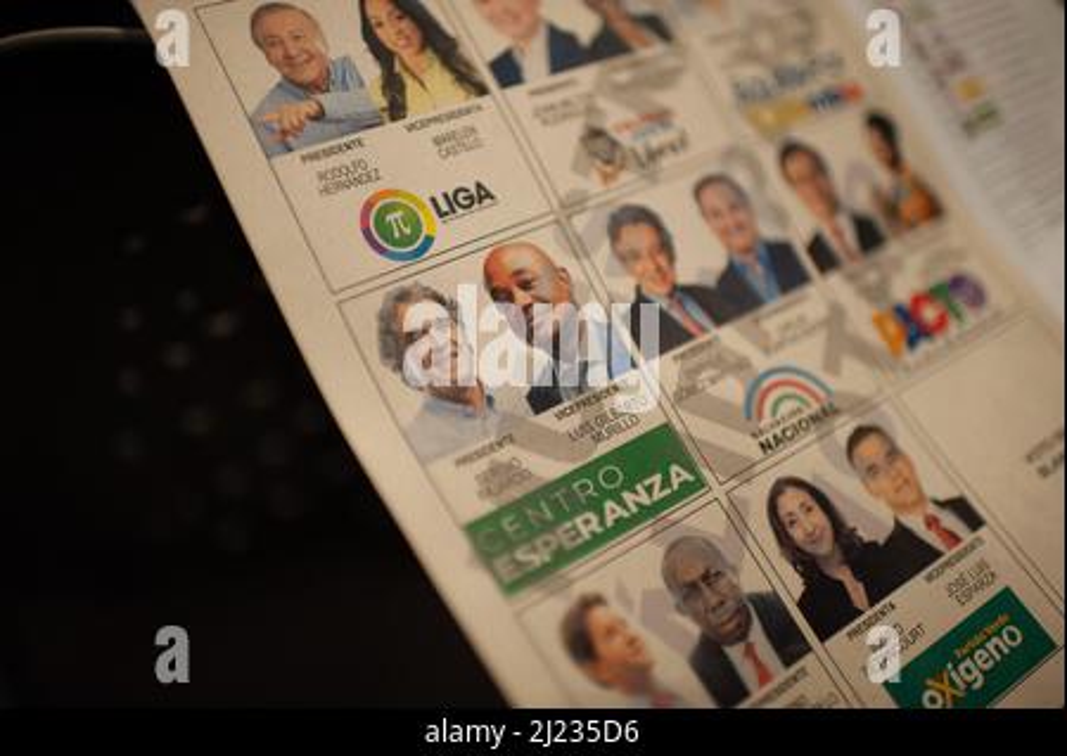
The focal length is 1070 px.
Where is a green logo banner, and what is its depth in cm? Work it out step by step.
Pixel: (586, 510)
Edge pixels: (484, 560), (688, 456)
Size in the image = sqrt((688 - 484)^2 + (560 - 456)^2) = 229 px
Real size: about 4.1 cm
Distance = focal length * real size / size in the image = 1070 * 4.1 / 229 = 19.2 cm
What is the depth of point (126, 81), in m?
0.22
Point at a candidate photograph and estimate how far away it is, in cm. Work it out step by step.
Pixel: (857, 522)
Edge pixels: (769, 551), (956, 494)
Size in the image = sqrt((956 - 769)^2 + (551 - 494)^2) = 195 px
Real size: about 3.9 cm
Distance = focal length * real size / size in the image = 1070 * 3.9 / 195 = 21.4 cm
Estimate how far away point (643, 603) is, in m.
0.19
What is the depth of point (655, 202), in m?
0.22
